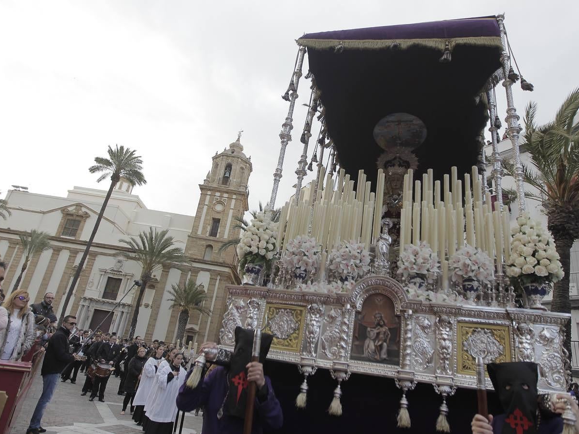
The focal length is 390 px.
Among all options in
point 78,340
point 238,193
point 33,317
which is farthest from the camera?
point 238,193

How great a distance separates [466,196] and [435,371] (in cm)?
233

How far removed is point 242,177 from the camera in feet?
148

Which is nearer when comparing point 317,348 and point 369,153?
point 317,348

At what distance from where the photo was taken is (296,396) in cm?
466

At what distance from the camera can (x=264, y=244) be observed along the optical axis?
516 cm

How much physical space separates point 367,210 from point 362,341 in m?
1.83

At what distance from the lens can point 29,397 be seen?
1070 cm

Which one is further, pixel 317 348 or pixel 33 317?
pixel 33 317

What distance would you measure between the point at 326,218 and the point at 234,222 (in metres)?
37.5

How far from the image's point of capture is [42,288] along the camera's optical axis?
39.1m

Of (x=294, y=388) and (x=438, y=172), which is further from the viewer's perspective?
(x=438, y=172)

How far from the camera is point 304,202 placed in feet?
19.1

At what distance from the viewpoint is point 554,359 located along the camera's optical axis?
12.5 feet

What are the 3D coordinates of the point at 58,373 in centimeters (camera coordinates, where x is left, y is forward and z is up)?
(413, 713, -281)

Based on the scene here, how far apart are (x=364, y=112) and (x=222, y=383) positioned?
5934mm

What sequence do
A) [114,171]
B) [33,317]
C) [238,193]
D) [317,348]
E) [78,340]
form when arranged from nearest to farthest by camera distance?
1. [317,348]
2. [33,317]
3. [78,340]
4. [114,171]
5. [238,193]

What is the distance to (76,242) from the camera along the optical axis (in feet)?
134

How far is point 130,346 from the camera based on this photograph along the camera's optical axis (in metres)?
16.8

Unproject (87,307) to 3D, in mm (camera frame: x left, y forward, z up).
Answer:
(19167, 37822, -8652)

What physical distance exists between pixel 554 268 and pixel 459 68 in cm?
383

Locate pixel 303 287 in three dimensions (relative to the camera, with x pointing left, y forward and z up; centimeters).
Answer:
(-18, 491, -89)

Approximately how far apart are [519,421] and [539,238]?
2.34m
